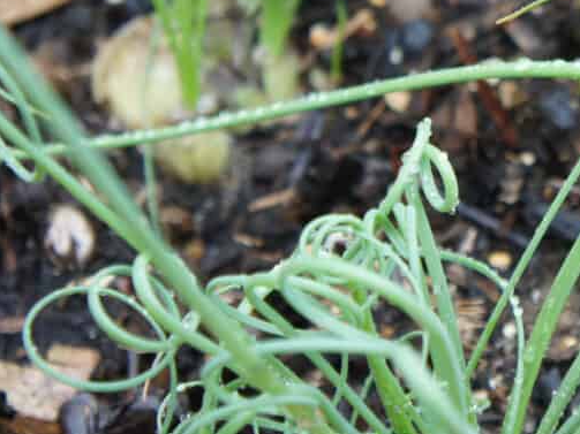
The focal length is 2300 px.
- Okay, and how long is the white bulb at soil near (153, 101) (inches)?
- 1.2 inches
